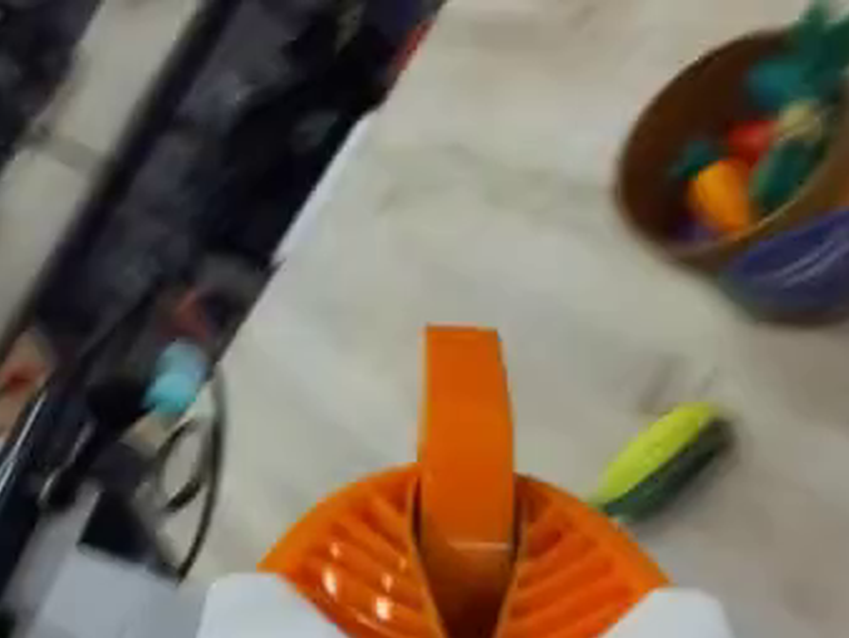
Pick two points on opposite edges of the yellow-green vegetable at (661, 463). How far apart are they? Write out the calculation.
Real size ≈ 4.1 cm
Edges: (635, 435), (684, 488)
Size in the image = √((684 − 635)² + (488 − 435)²) = 72 px
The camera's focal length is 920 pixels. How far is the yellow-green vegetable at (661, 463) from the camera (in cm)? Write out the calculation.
Depth = focal length × real size / size in the image = 920 × 4.1 / 72 = 52.4 cm
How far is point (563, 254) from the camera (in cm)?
67.9
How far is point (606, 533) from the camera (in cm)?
17.4
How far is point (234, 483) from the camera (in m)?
0.860
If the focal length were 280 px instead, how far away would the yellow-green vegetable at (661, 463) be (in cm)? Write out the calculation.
Depth = focal length × real size / size in the image = 280 × 4.1 / 72 = 15.9 cm
